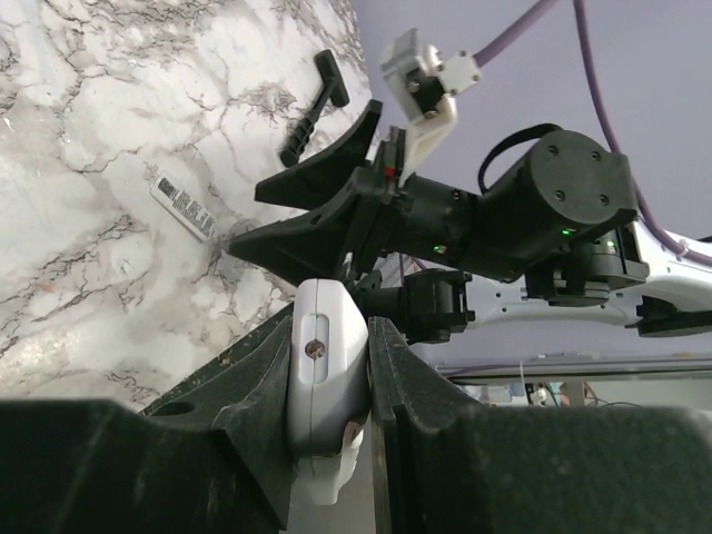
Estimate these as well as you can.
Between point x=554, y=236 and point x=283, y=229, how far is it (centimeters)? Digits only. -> 16.5
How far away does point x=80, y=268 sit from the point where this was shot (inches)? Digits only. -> 9.5
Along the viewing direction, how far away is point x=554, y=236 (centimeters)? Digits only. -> 24.5
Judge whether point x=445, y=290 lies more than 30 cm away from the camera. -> yes
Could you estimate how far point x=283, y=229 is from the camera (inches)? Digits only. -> 11.2
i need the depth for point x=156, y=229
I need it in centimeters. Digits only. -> 29.5
